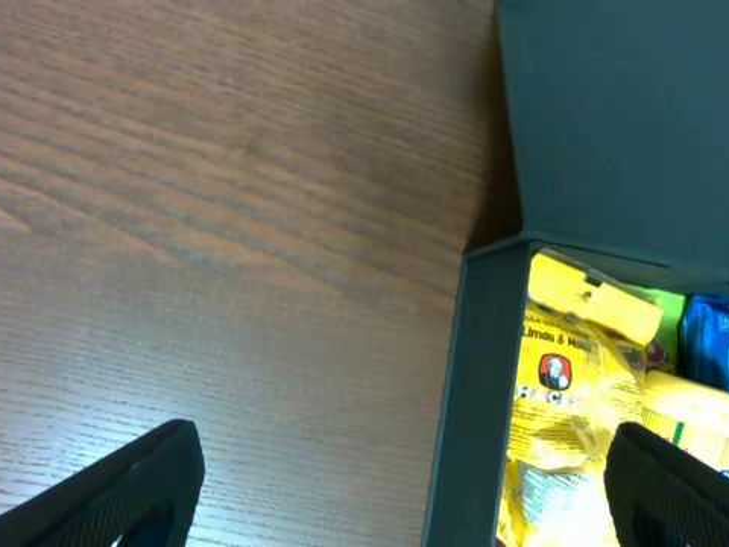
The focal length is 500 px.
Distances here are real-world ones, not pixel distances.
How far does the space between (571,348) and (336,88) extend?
0.193m

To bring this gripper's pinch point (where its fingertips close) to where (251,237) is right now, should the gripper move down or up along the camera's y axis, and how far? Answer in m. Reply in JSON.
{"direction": "up", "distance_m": 0.053}

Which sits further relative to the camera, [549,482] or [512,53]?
[512,53]

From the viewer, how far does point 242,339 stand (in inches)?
10.68

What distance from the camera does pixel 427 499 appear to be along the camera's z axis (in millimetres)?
279

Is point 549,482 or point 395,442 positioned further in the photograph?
point 395,442

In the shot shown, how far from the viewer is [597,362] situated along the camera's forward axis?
0.765 feet

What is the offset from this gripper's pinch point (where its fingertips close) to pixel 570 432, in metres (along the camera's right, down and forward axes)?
(0.089, 0.040, 0.126)

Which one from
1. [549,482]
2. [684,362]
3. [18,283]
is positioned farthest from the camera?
[684,362]

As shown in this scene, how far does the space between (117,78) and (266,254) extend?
0.122 m

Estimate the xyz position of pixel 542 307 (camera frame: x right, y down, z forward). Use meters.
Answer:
(0.089, 0.017, 0.240)

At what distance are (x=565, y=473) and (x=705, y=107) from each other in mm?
247

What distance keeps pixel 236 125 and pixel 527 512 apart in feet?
0.805

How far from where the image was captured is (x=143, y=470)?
0.080 m

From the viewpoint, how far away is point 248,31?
283mm

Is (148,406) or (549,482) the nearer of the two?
(549,482)

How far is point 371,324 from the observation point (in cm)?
28.2

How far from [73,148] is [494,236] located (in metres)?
0.235

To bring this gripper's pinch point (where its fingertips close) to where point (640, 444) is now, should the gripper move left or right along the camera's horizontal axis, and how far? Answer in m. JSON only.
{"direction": "right", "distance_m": 0.040}

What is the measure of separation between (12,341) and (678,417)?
0.334m

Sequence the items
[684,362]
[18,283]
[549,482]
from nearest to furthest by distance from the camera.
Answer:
1. [549,482]
2. [18,283]
3. [684,362]

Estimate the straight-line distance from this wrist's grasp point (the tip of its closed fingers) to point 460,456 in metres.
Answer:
0.168

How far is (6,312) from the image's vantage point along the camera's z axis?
10.11 inches

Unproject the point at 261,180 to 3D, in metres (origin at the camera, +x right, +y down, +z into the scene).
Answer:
(-0.056, -0.052, 0.278)

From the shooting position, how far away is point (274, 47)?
28.4 centimetres

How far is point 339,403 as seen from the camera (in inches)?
10.88

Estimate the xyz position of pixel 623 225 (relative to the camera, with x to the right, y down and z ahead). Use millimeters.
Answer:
(123, -23, 225)
